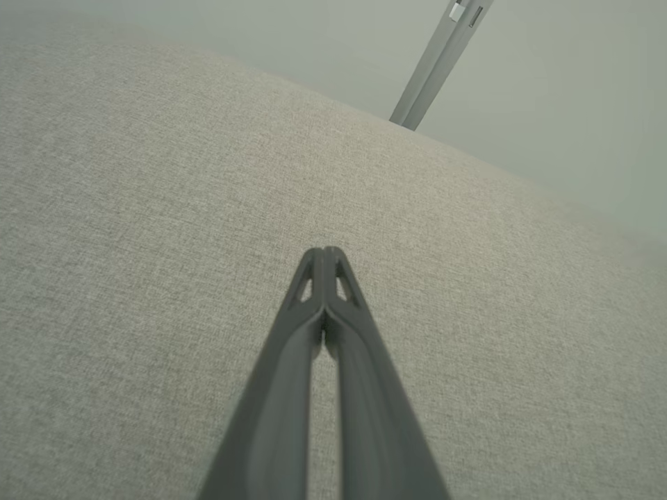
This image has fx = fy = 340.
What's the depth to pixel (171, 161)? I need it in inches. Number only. 8.3
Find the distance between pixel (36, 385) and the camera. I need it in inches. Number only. 4.7
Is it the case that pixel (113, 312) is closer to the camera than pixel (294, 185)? Yes
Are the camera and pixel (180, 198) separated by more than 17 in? No
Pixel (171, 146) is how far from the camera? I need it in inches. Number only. 8.7
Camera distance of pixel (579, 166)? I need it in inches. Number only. 31.6
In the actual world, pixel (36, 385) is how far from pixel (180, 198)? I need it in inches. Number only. 4.5
